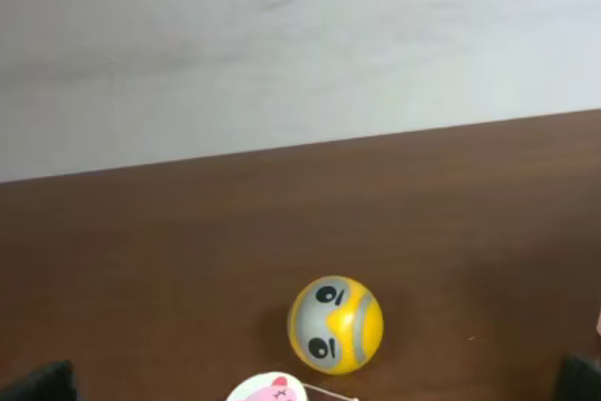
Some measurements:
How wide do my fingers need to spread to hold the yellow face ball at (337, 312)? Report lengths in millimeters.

55

